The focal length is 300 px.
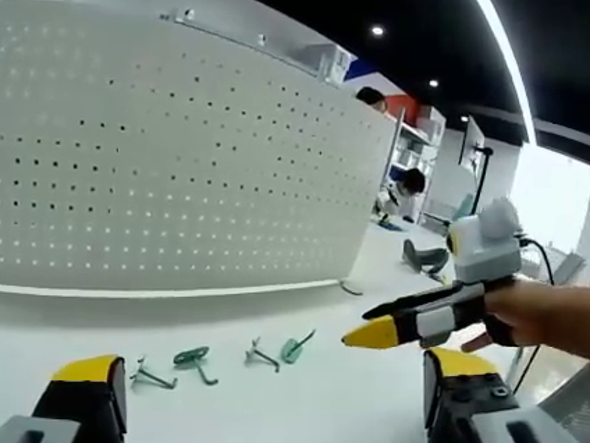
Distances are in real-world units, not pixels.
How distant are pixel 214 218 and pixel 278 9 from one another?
3278mm

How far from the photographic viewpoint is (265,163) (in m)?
0.424

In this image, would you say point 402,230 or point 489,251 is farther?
point 402,230

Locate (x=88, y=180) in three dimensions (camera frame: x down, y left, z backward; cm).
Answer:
(-4.9, 24.1, -28.1)

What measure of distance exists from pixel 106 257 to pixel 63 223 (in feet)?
0.244

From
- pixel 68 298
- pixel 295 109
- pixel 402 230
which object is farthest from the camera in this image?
pixel 402 230

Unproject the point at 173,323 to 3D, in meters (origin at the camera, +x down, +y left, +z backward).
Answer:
(0.135, 0.157, -0.345)

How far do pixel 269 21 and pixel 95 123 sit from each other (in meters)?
3.179

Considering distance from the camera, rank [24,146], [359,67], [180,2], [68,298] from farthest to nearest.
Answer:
[359,67] → [180,2] → [68,298] → [24,146]

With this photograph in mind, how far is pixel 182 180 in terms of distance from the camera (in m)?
0.357

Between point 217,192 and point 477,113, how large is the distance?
556.2 centimetres

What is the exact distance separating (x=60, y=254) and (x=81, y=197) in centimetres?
8.2

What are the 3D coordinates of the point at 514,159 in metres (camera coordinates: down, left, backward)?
(-1.208, -4.415, -4.583)

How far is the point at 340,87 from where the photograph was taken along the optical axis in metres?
2.866

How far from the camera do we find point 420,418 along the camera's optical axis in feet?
0.910

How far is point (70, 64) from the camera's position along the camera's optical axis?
0.219 meters

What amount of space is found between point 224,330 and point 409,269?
70.1cm

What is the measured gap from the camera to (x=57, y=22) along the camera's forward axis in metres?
0.186

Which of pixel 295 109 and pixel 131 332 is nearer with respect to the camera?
pixel 131 332

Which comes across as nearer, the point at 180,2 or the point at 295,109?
the point at 295,109

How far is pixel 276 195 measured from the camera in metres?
0.457

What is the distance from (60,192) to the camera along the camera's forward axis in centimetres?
26.3

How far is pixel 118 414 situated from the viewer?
0.072 meters
